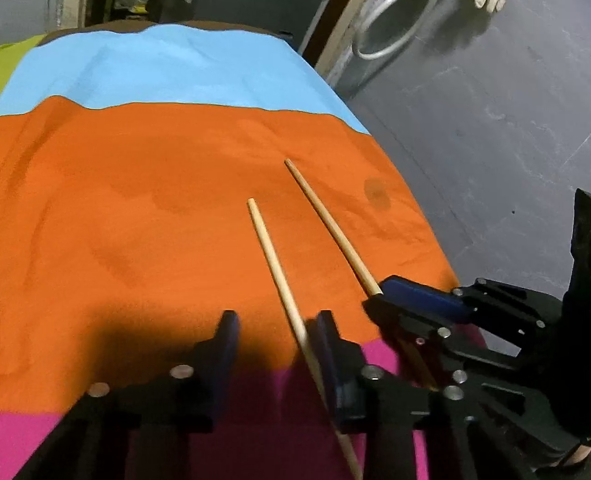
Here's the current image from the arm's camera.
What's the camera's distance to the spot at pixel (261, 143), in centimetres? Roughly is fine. ~19 centimetres
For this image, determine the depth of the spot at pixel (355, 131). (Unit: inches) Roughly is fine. ~10 inches
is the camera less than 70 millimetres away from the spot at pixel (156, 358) no
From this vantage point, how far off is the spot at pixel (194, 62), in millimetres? ~213 millimetres
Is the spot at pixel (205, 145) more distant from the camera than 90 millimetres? yes
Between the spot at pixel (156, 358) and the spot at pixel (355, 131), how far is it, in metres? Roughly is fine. ~0.25 metres
